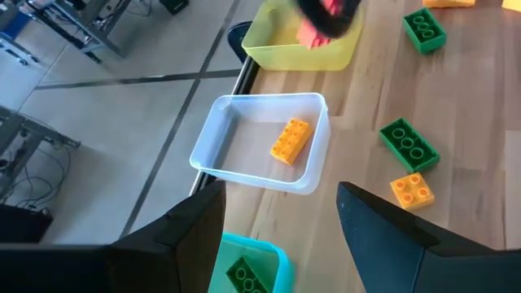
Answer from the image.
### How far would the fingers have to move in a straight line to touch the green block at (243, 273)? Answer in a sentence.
Measured from the fingertips, the green block at (243, 273) is 25.7 centimeters away.

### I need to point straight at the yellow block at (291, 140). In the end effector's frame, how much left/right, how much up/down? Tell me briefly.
You'd move 3.0 centimeters right and 6.2 centimeters down.

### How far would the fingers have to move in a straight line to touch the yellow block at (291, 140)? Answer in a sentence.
Measured from the fingertips, the yellow block at (291, 140) is 27.2 centimeters away.

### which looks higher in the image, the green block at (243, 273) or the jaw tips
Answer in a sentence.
In the image, the jaw tips appear higher than the green block at (243, 273).

